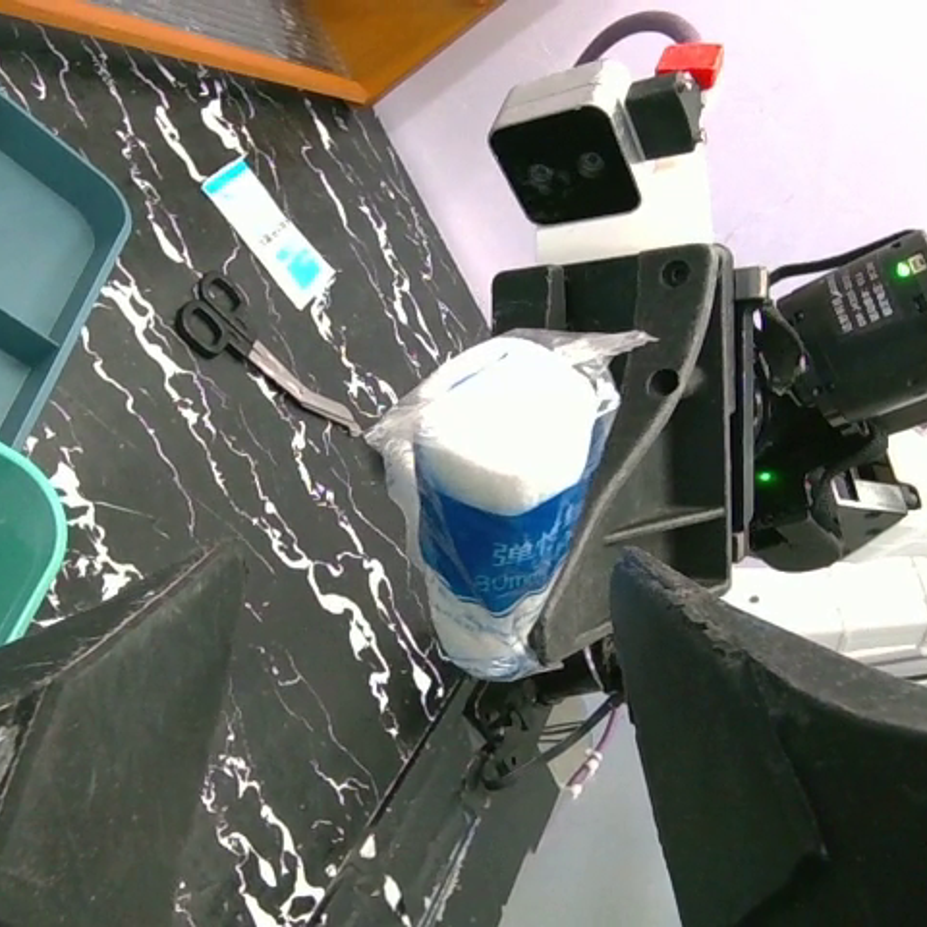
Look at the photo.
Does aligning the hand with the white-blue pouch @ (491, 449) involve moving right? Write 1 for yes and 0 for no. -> 1
